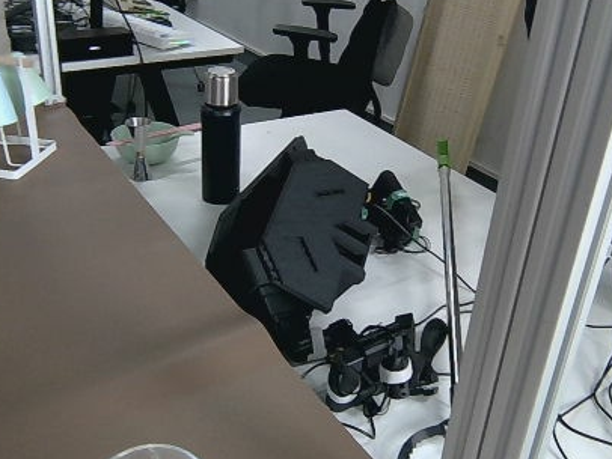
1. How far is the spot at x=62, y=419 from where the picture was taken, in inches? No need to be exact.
27 in
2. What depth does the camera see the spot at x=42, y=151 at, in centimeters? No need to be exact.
122 cm
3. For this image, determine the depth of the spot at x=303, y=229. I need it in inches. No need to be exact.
37 in
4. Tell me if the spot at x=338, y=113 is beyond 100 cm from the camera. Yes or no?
Yes
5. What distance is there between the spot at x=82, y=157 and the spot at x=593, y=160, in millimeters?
1029 mm
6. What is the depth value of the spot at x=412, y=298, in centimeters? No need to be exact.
108 cm
